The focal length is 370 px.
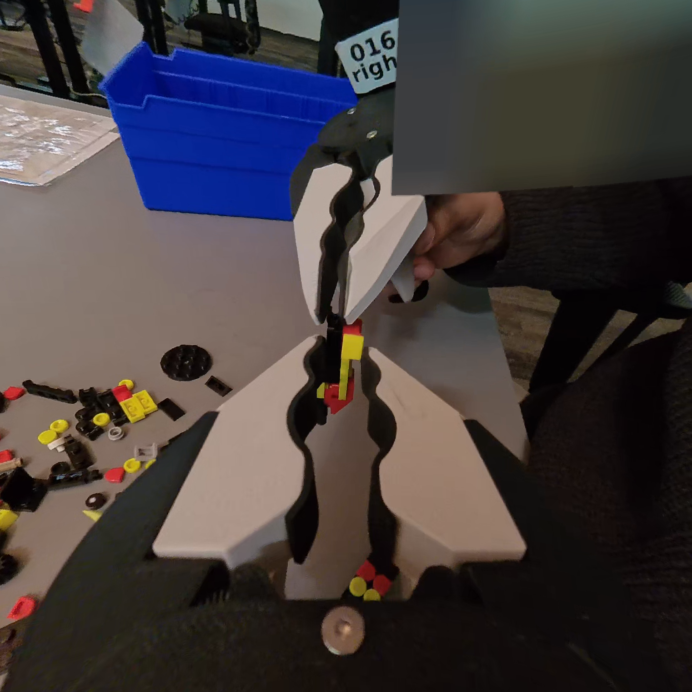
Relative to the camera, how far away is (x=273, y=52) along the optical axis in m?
4.85

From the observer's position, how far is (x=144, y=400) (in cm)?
22.3

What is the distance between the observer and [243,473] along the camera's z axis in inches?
3.00

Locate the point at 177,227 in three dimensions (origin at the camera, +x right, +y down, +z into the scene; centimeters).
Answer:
(-16.9, -11.5, 38.3)

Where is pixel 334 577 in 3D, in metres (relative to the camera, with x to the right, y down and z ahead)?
(-0.006, 0.116, 0.171)

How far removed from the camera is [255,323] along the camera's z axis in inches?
11.75

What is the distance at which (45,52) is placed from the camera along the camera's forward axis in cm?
235.1

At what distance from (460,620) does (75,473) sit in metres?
0.21

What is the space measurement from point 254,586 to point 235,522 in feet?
0.04

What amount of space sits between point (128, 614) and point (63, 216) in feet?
1.37

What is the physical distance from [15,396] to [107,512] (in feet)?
0.68

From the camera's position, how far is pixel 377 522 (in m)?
0.07

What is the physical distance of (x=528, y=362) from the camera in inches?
58.07

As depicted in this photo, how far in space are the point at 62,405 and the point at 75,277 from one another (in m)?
0.13

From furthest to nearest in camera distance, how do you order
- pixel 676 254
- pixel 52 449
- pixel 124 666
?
pixel 676 254
pixel 52 449
pixel 124 666

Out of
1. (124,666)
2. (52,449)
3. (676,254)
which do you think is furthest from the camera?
(676,254)

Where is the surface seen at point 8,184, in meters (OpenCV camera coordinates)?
(-0.334, -0.156, 0.384)

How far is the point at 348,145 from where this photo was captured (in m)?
0.21

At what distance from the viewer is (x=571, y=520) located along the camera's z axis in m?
0.07

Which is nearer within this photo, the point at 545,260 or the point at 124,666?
the point at 124,666

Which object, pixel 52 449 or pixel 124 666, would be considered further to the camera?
pixel 52 449

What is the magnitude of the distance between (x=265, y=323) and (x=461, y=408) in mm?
167
